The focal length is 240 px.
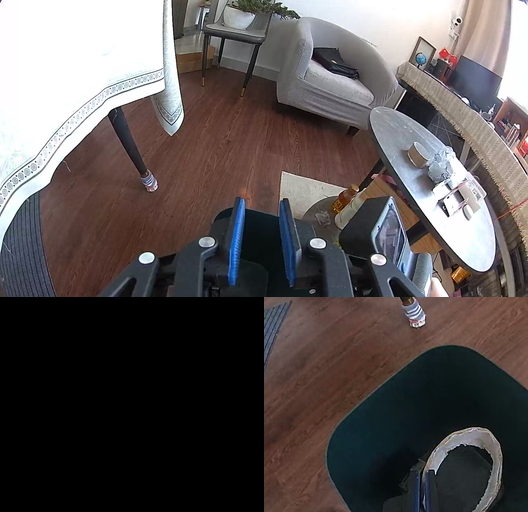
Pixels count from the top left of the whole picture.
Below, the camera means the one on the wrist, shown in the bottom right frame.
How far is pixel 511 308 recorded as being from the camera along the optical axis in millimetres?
653

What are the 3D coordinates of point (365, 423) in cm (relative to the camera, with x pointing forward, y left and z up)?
(30.1, 3.9, -2.4)

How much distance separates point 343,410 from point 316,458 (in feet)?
0.463

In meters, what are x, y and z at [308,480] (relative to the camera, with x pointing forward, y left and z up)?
(0.556, 0.222, -0.185)

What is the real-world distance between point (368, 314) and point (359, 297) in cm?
11.0

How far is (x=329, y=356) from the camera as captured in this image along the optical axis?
2.344 ft

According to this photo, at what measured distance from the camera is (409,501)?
0.093m

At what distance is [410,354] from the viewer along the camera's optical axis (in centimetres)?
64.9

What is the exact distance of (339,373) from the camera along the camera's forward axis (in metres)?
0.675

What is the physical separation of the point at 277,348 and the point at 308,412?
0.341 metres

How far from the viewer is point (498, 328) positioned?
626 mm

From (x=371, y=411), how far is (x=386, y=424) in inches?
1.89

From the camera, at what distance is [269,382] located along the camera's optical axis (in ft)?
2.413

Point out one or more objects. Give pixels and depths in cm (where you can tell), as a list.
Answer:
- flattened cardboard tape ring (472, 463)
- wood floor (502, 297): 68.1 cm
- dark green bin (383, 424): 32.9 cm

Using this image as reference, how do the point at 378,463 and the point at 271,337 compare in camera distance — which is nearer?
the point at 378,463

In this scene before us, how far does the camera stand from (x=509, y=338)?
60.5cm

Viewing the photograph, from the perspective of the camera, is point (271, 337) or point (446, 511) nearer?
point (446, 511)

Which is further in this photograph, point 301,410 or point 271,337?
point 271,337
